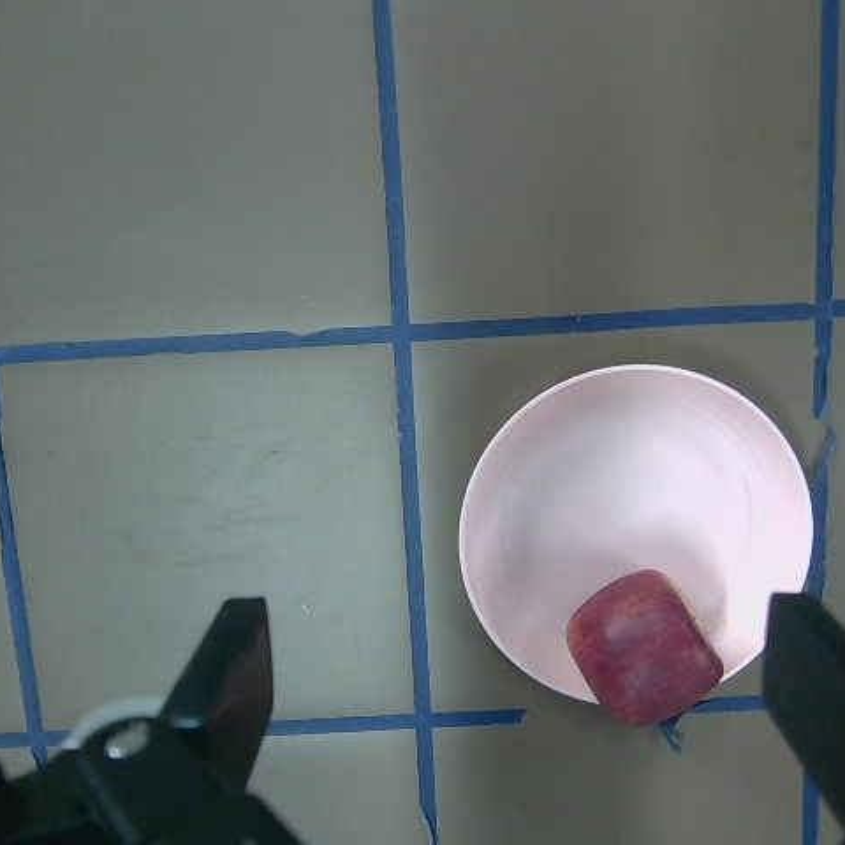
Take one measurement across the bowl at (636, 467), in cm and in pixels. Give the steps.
Physical size ≈ 19.6 cm
Edges: (461, 558), (808, 499)
Size in the image = √((808 − 461)² + (558 − 499)²) = 352 px
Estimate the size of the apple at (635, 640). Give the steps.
Physical size ≈ 7.5 cm
Edges: (603, 587), (679, 714)
Size in the image = √((679 − 603)² + (714 − 587)²) = 148 px
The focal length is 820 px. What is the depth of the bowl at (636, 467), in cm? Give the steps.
Distance from the camera = focal length × physical size ÷ size in the image = 820 × 19.6 ÷ 352 = 45.7 cm
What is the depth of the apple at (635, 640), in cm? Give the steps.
Distance from the camera = focal length × physical size ÷ size in the image = 820 × 7.5 ÷ 148 = 41.6 cm
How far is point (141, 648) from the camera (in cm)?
49.7
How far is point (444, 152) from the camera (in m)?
0.452
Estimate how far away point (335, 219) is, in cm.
45.8
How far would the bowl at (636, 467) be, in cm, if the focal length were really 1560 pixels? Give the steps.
Distance from the camera = focal length × physical size ÷ size in the image = 1560 × 19.6 ÷ 352 = 86.9 cm
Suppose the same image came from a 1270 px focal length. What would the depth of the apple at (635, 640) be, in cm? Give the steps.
Distance from the camera = focal length × physical size ÷ size in the image = 1270 × 7.5 ÷ 148 = 64.4 cm
